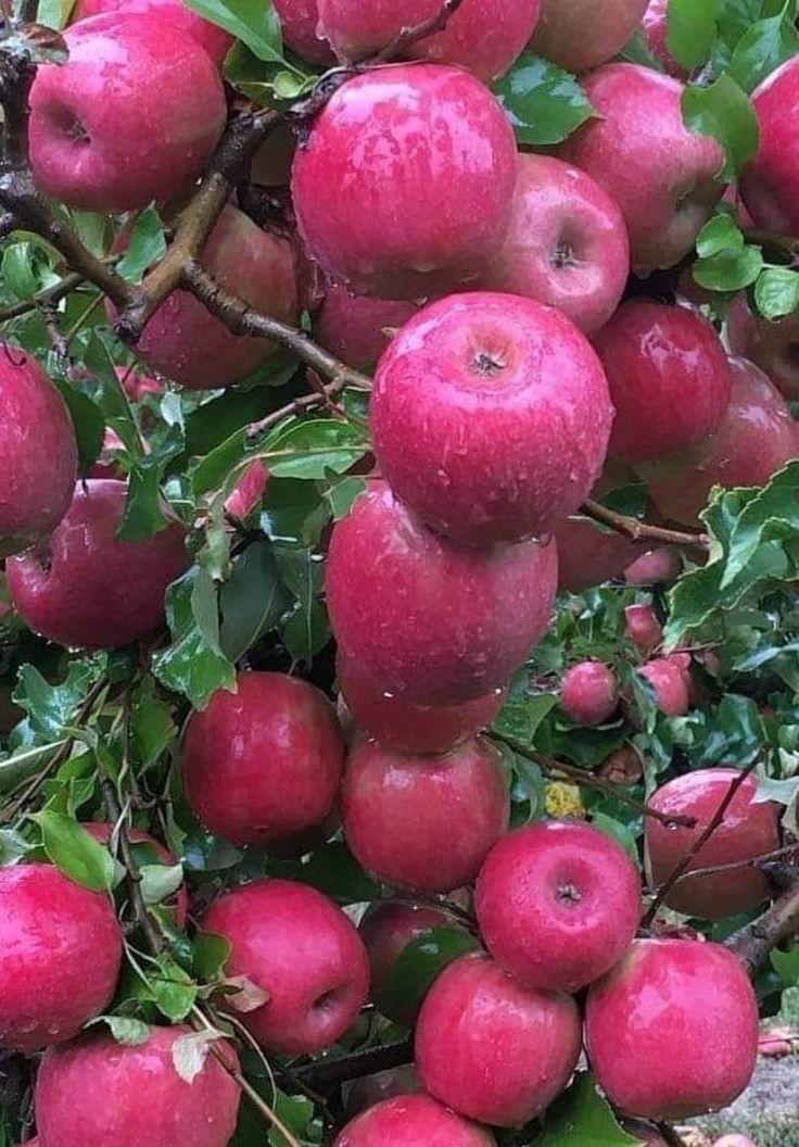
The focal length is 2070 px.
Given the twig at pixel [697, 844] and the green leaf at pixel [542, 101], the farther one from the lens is the twig.
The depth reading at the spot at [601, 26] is thirty inches.
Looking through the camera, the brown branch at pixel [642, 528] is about twenty-eight inches away.
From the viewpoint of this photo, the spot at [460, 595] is twenty-seven inches away.
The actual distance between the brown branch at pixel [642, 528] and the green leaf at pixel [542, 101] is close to six inches.
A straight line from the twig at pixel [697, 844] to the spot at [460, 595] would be ten inches long.
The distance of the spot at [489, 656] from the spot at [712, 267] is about seven inches.
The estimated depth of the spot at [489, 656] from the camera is twenty-seven inches.
